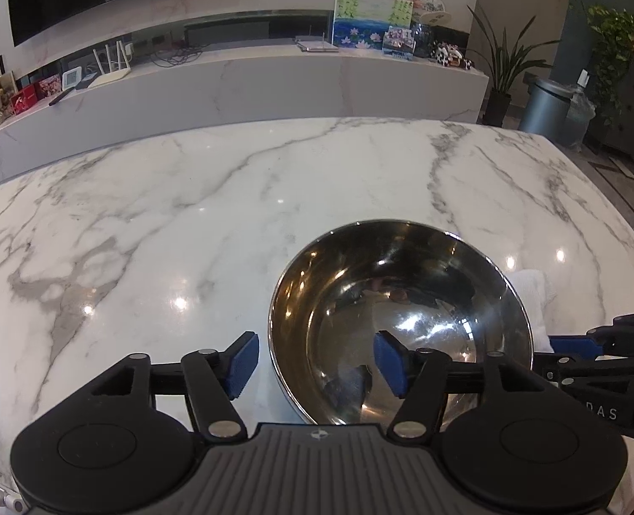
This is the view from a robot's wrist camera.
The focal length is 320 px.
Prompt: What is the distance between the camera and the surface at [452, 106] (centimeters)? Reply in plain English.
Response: The surface at [452, 106] is at a depth of 134 centimeters.

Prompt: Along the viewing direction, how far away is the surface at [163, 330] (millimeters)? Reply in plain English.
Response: Relative to the camera, the surface at [163, 330] sits at a depth of 196 millimeters.

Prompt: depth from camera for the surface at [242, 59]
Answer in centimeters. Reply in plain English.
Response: From where the picture was taken, the surface at [242, 59] is about 105 centimeters away.

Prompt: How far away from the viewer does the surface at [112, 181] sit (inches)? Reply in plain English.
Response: The estimated depth of the surface at [112, 181] from the camera is 12 inches.

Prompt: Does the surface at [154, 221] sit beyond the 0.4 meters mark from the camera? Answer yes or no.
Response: No.

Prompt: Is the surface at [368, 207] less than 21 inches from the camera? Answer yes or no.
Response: Yes.

